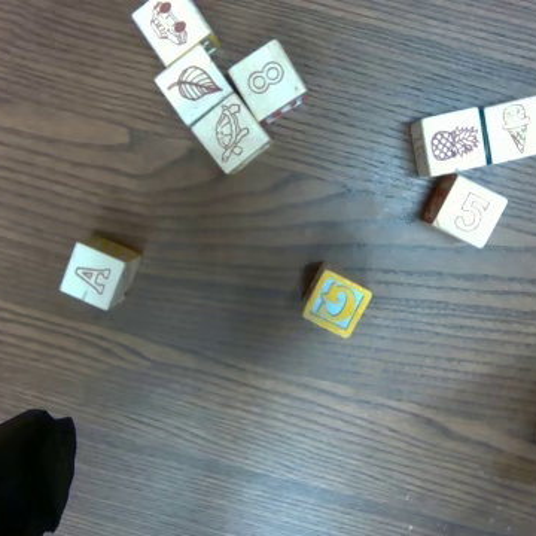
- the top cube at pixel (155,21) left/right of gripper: Left
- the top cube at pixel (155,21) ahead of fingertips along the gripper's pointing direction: 0.202 metres
